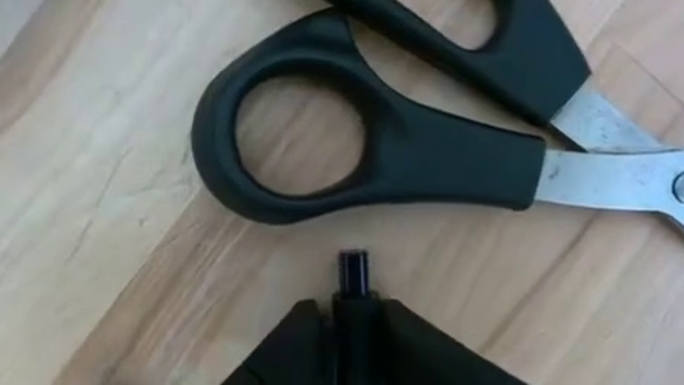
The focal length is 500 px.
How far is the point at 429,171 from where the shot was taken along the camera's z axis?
0.286 feet

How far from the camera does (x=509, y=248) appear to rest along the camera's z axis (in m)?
0.092

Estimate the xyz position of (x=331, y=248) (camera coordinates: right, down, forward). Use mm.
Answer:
(-2, 10, 89)

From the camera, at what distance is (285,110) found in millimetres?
87

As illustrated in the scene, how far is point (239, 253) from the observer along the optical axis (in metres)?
0.087

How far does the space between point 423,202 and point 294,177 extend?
0.023 m

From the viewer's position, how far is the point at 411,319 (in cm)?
8.4

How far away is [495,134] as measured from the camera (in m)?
0.088

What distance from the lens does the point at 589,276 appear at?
0.094 m

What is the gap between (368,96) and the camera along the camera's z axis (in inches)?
3.34

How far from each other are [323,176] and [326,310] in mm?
24

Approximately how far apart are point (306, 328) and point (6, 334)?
2.22 inches

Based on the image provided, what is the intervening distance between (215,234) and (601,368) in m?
0.076

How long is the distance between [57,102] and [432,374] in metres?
0.074

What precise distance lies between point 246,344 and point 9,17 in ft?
0.224

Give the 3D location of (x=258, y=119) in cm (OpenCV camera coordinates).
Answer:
(-1.5, -1.3, 8.6)

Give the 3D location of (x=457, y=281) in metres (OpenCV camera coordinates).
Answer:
(0.021, 0.016, 0.091)

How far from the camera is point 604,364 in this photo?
0.314 ft
